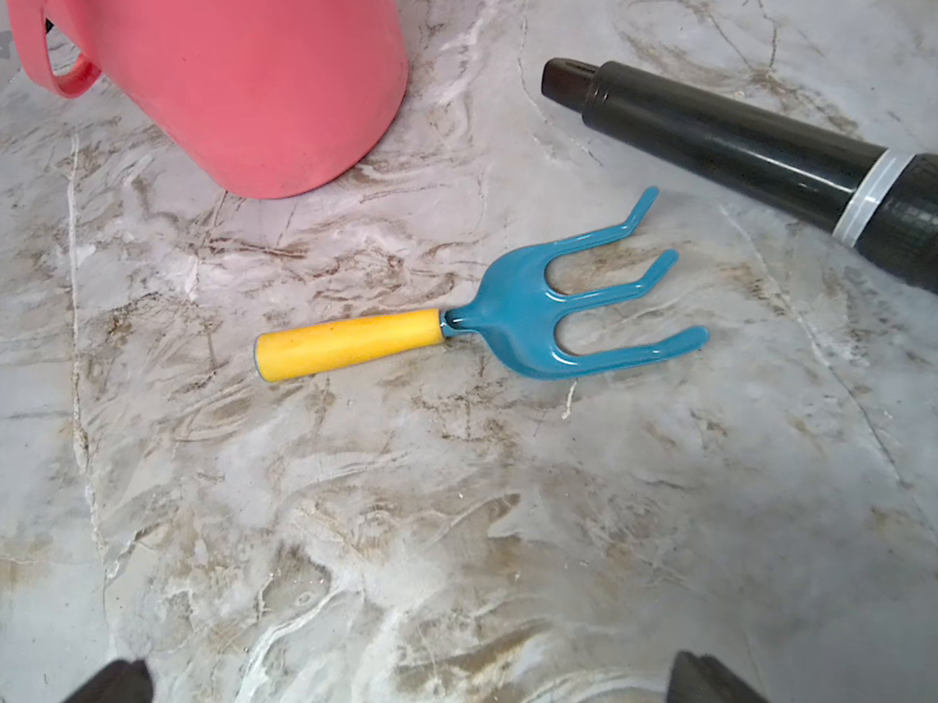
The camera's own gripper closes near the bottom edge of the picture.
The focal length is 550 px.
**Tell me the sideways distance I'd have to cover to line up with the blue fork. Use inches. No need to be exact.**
The side-to-side move that centers the gripper on the blue fork is 2 inches to the right.

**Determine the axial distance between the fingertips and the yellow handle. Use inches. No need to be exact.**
Along where the gripper points, the separation between its tips and the yellow handle is 8 inches.

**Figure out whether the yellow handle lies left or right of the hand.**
Relative to the gripper, the yellow handle is on the left.

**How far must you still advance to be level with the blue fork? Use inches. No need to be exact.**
The axial distance from the jaws to the blue fork is 8 inches.

